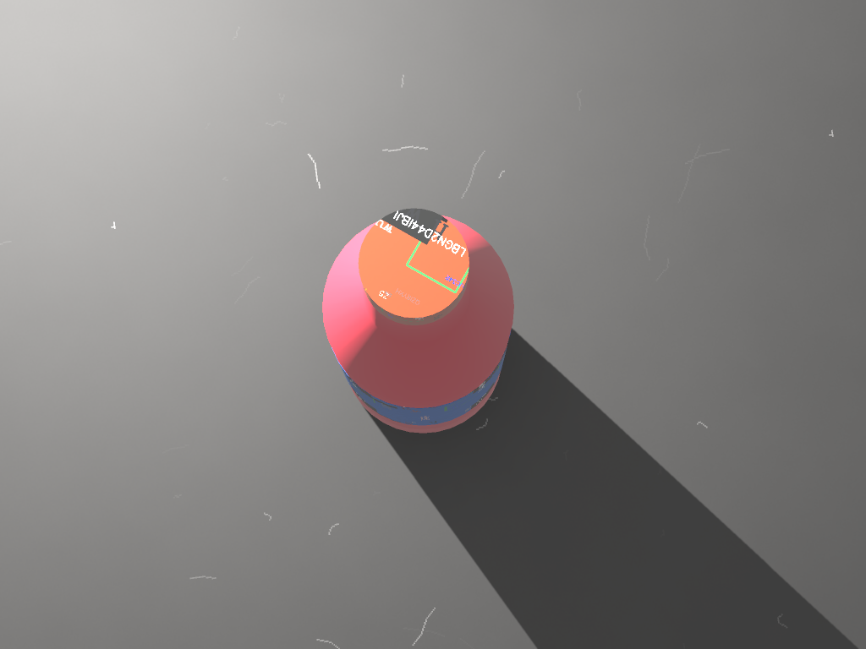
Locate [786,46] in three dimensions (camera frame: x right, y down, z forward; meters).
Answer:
(0.135, -0.106, 0.830)

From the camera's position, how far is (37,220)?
823mm

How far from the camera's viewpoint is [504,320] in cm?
67.1

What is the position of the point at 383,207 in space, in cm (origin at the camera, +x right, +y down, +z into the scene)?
(-1.9, -4.4, 82.3)

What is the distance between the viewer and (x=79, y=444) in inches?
32.01

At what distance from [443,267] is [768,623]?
0.279m

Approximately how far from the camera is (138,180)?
82.5 centimetres

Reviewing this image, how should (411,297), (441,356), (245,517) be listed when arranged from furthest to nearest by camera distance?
(245,517), (441,356), (411,297)

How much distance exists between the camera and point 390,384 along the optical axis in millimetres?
667

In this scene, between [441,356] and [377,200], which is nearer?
[441,356]

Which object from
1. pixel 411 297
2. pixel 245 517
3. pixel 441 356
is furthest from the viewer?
pixel 245 517

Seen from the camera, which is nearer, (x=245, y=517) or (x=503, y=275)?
(x=503, y=275)

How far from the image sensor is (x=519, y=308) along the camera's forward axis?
81.8 cm

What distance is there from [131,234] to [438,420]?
0.490 feet

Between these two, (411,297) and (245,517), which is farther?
(245,517)

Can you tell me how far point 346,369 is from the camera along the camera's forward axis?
677 millimetres

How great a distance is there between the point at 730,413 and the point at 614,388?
4.4 centimetres

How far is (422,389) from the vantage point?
2.191ft

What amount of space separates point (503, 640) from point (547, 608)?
0.80 inches

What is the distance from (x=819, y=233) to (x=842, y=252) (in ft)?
0.036

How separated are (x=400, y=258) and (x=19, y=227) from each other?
0.279m

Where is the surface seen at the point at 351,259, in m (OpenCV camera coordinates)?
(-0.025, -0.020, 0.663)

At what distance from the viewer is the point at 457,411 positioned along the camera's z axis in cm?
74.7
